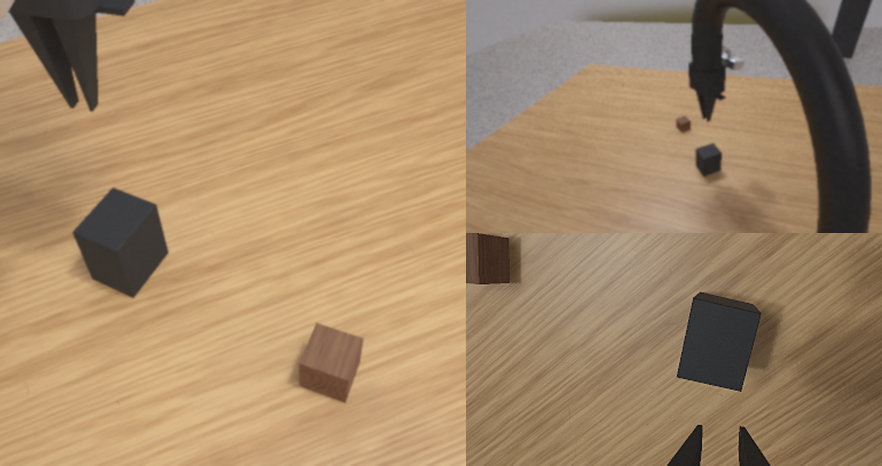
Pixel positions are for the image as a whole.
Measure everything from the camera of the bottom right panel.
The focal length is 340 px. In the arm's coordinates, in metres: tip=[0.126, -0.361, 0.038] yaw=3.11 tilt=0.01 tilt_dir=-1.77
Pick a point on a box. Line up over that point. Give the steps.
Box: at (718, 340)
Going straight down, the gripper lands at: (722, 363)
Error right in the image ≈ -0.003 m
Error up in the image ≈ 0.018 m
Image right, in the arm's axes = (cos(yaw), sin(yaw)) = (cos(3.11), sin(3.11)) = (-1.000, 0.032)
Image up, in the arm's axes = (-sin(yaw), cos(yaw)) = (-0.032, -1.000)
Move = error right · image right + error up · image up = -0.003 · (-1.000, 0.032) + 0.018 · (-0.032, -1.000) = (0.002, -0.018) m
Target = tip + move = (0.126, -0.361) + (0.002, -0.018) = (0.128, -0.379) m
Length of the move = √(0.002² + (-0.018)²) = 0.018 m
Lined up before moving (within 0.02 m)? 0.018 < 0.02, so yes
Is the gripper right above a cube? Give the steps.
Cube: at (467, 257)
Going straight down, the gripper lands at: (722, 363)
Error right in the image ≈ -0.212 m
Error up in the image ≈ 0.075 m
Image right, in the arm's axes = (cos(yaw), sin(yaw)) = (cos(3.11), sin(3.11)) = (-1.000, 0.032)
Image up, in the arm's axes = (-sin(yaw), cos(yaw)) = (-0.032, -1.000)
Move = error right · image right + error up · image up = -0.212 · (-1.000, 0.032) + 0.075 · (-0.032, -1.000) = (0.210, -0.082) m
Target = tip + move = (0.126, -0.361) + (0.210, -0.082) = (0.336, -0.443) m
Length of the move = √(0.210² + (-0.082)²) = 0.225 m
Lined up (within 0.02 m)? 0.225 ≥ 0.02, so no
